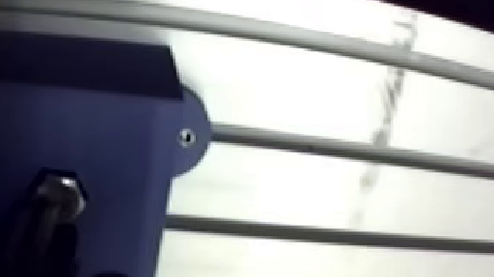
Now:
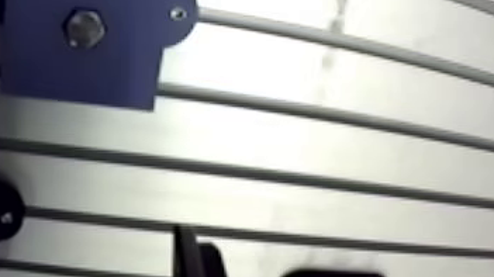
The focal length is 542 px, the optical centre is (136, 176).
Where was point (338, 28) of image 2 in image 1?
[383, 140]
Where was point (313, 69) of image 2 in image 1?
[349, 190]
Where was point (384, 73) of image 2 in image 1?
[433, 188]
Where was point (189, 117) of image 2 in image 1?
[204, 251]
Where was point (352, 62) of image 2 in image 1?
[396, 178]
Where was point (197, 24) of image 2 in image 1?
[212, 144]
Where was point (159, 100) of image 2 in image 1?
[168, 235]
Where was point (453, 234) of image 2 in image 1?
out of view
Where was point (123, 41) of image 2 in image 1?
[110, 209]
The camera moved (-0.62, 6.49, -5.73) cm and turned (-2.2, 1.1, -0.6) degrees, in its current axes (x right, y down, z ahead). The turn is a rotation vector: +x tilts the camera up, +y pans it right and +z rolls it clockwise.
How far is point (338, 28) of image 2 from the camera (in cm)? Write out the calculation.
In image 1: (383, 140)
Lens distortion: too large to triangulate
Depth by eye ≈ 30.4 cm
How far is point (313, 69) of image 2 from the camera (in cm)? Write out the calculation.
In image 1: (349, 190)
Lens distortion: too large to triangulate
Depth by eye ≈ 31.9 cm
